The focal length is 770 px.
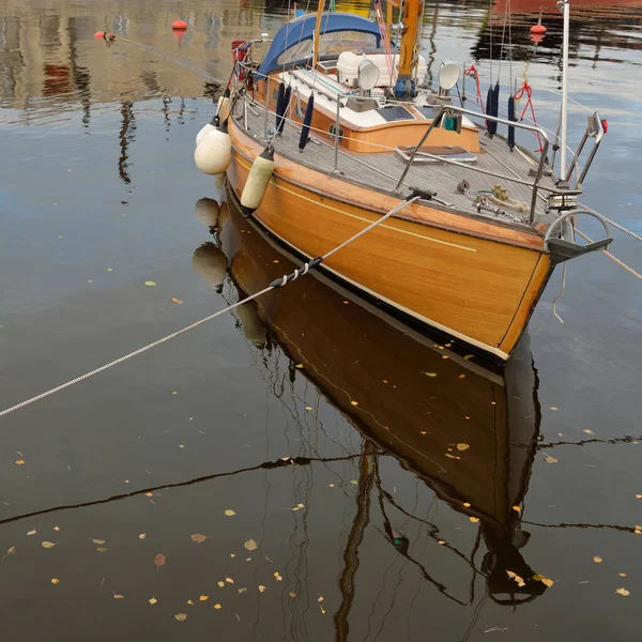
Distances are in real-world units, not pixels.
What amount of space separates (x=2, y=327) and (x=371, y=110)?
612cm

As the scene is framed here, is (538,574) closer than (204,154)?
Yes

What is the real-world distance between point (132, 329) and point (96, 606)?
437 centimetres

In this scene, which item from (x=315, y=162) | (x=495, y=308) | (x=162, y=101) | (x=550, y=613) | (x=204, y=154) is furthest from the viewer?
(x=162, y=101)

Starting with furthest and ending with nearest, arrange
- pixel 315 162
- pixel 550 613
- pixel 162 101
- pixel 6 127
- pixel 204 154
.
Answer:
pixel 162 101 > pixel 6 127 > pixel 204 154 > pixel 315 162 > pixel 550 613

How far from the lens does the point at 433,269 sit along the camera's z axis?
9.12 metres

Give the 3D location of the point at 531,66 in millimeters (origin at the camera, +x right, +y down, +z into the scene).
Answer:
(8202, -9913, 29953)

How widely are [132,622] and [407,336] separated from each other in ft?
17.5

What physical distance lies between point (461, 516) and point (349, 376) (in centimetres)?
255

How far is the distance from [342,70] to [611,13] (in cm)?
4254

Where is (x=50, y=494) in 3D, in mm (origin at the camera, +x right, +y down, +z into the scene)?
(-2375, 1528, 6750)

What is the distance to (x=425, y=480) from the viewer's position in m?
7.32

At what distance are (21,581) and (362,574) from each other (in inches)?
103

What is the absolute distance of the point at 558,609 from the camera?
588cm

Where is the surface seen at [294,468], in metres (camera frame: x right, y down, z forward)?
(-0.25, 1.40, 7.33)

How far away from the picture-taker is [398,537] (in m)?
6.54

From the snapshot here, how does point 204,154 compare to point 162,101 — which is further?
point 162,101

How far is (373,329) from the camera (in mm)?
10008

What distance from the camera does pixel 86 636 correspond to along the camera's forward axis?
543 centimetres

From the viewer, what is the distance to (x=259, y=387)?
28.0 feet

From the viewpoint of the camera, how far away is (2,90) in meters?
21.8

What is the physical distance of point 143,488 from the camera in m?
6.91

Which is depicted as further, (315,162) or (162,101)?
(162,101)
